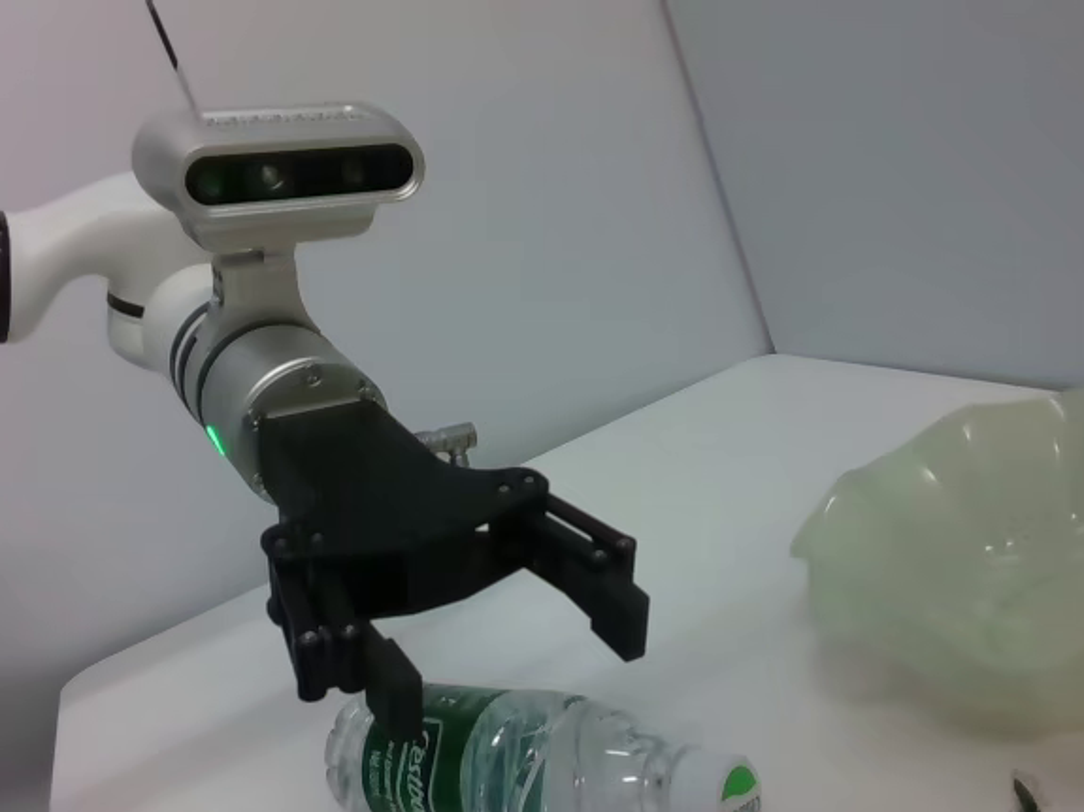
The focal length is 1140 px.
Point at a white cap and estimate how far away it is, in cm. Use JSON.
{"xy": [715, 809], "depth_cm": 35.7}
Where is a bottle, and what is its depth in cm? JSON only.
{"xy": [540, 780], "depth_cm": 39.2}
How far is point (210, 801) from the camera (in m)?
0.557
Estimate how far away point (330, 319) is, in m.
0.843
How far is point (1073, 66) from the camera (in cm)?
55.8
